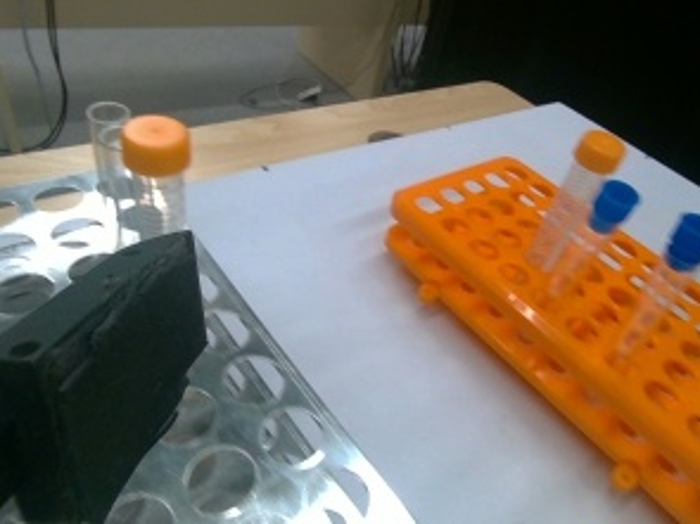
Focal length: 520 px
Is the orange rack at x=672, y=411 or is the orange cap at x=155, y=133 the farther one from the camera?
the orange rack

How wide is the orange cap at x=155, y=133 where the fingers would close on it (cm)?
about 2 cm

